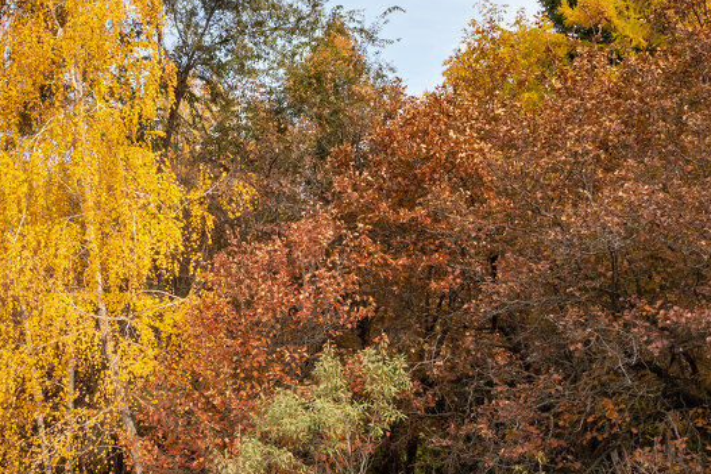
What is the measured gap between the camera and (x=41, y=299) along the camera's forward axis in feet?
53.3

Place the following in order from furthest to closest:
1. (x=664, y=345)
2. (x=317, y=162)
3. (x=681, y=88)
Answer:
(x=317, y=162) > (x=681, y=88) > (x=664, y=345)

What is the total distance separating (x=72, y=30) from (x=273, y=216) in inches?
229

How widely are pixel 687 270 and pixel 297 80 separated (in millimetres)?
9370

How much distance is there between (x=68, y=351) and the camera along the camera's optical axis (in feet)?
54.1

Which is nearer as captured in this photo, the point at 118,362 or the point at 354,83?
the point at 118,362

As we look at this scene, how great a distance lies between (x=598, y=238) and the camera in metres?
13.4

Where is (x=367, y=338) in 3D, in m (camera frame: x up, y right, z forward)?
(-1.89, 0.17, 19.11)

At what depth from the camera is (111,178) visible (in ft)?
55.9

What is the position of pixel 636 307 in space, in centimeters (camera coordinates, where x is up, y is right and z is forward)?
(-91, 366, 1419)

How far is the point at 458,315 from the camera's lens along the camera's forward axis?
1716 centimetres

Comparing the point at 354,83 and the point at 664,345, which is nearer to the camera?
the point at 664,345

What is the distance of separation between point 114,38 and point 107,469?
11.5m

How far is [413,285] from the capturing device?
61.6ft

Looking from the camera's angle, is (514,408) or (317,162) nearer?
(514,408)

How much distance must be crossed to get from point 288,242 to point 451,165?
339 centimetres

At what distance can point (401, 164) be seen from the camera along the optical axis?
59.7 ft

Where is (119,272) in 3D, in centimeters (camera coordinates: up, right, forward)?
(-61, -403, 1663)

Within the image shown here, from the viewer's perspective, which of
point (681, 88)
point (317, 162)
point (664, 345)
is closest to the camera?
point (664, 345)

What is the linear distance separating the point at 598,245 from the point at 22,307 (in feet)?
31.8

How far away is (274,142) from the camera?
68.8 feet

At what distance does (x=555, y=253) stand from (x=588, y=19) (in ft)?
46.5

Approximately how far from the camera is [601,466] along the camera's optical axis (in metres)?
16.8
